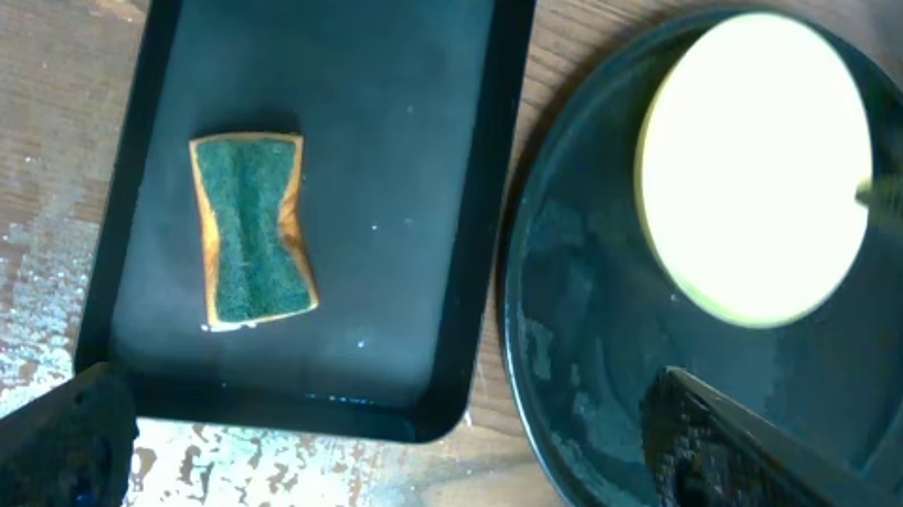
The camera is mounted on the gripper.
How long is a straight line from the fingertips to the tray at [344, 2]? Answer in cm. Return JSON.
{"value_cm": 27.7}

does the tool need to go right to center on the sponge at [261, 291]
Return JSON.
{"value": false}

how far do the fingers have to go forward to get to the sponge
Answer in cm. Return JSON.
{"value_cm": 17.0}

